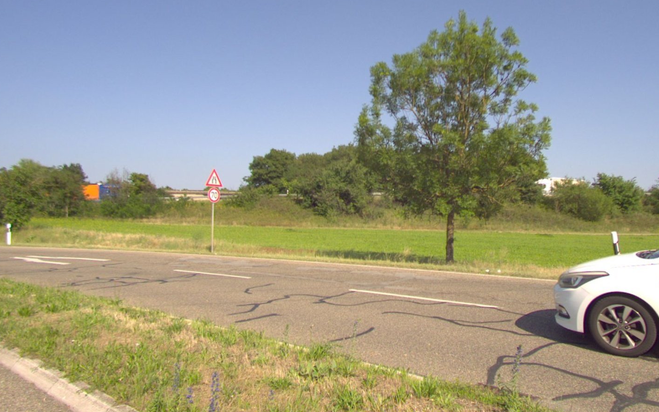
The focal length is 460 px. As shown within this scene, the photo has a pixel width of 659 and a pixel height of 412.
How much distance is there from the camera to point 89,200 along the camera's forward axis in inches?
2833

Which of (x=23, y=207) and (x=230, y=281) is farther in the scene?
(x=23, y=207)

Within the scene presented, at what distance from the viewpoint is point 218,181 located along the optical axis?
775 inches

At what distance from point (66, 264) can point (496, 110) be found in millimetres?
14601

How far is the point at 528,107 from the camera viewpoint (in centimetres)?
1359

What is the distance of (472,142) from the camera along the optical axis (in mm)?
13639

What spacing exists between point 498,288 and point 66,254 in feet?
60.2

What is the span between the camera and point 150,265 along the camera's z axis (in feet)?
47.4

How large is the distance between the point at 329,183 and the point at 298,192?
174 inches

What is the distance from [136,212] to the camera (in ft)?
206

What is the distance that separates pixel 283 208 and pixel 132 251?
42.3 m

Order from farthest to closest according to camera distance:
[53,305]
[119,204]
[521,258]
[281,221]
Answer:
1. [119,204]
2. [281,221]
3. [521,258]
4. [53,305]

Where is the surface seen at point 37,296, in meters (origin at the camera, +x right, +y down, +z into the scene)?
(-4.61, 1.39, 7.75)

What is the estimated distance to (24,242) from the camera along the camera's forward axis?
1185 inches

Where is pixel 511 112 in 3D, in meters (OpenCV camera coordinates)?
(5.37, -2.69, 13.28)

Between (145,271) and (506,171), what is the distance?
35.6 ft

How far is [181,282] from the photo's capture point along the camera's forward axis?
10.5 m

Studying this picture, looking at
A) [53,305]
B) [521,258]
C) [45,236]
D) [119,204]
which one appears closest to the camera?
[53,305]

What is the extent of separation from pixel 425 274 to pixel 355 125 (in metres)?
5.49

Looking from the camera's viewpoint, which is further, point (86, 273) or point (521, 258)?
point (521, 258)

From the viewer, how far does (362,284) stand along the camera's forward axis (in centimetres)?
952

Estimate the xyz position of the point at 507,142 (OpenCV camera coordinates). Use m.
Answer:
(4.45, -1.55, 11.29)

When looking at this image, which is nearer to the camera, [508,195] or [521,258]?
[508,195]
